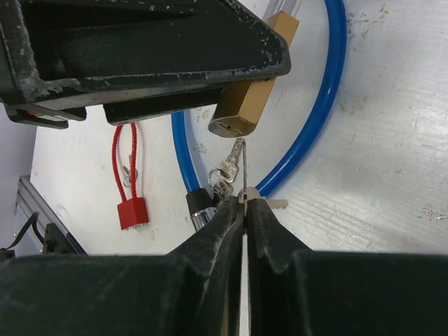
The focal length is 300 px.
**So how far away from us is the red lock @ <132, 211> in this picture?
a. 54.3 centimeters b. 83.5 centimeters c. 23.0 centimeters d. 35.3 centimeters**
d.

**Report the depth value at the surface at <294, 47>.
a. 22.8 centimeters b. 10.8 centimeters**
a.

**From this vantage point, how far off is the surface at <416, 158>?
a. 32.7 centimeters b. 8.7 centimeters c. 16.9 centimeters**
c.

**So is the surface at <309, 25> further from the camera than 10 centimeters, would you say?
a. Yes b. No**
a.

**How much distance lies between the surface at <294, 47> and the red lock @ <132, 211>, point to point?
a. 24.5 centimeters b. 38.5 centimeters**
a.

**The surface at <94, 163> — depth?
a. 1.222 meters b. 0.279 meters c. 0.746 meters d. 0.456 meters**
d.

